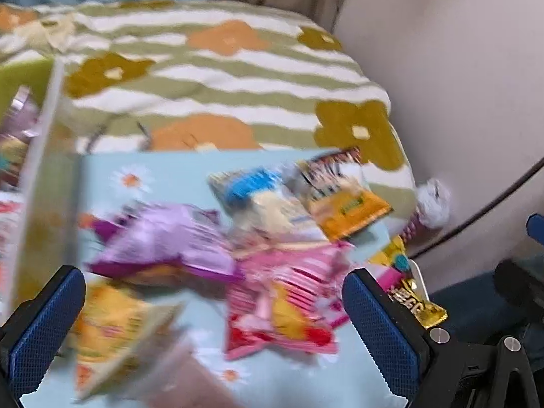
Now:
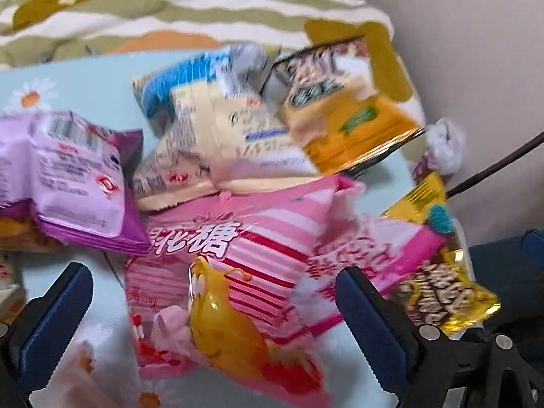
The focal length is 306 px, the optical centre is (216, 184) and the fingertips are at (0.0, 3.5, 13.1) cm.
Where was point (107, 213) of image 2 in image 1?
[224, 261]
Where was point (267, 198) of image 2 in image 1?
[301, 253]
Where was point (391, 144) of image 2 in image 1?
[372, 219]
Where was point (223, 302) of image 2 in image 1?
[287, 301]
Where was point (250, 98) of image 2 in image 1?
[292, 199]
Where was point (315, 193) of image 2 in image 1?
[327, 250]
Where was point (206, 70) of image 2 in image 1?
[269, 183]
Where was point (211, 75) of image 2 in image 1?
[272, 187]
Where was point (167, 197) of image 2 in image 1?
[248, 252]
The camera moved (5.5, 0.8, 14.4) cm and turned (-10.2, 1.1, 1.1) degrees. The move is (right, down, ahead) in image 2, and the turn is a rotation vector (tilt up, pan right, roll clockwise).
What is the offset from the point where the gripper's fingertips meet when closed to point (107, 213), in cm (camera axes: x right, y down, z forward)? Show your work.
In image 1: (224, 261)
Lens distortion: small
Corrected for the turn = (224, 261) rotated by (10.2, -1.1, -1.1) degrees = (219, 205)
Parallax in x = 219 − 107 = 112 px
Pixels from centre = 219 − 216 = 3 px
Depth = (focal length × move right − pixels from centre × move ahead) ÷ parallax = (306 × 5.5 − 3 × 14.4) ÷ 112 = (1683 − 43.2) ÷ 112 = 1639.8 ÷ 112 = 14.6 cm
Right of the camera ≈ -5.4 cm
Down from the camera ≈ 1.4 cm
Offset = (right, down, depth) − fingertips = (-5.4, 1.4, 14.6) − (0.0, 3.5, 13.1) = (-5.4, -2.1, 1.5) cm
Between the fingers? no
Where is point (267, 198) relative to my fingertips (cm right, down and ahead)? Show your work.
In image 1: (301, 253)
Lens distortion: too large to triangulate
Estimated depth ≈ 14.6 cm
Right of the camera = (x − centre x) × depth ÷ focal length = (267 − 216) × 14.6 ÷ 306 = 2.4 cm
Down from the camera = (y − centre y) × depth ÷ focal length = (198 − 184) × 14.6 ÷ 306 = 0.7 cm
Offset = (right, down, depth) − fingertips = (2.4, 0.7, 14.6) − (0.0, 3.5, 13.1) = (2.4, -2.8, 1.5) cm
Between the fingers? no
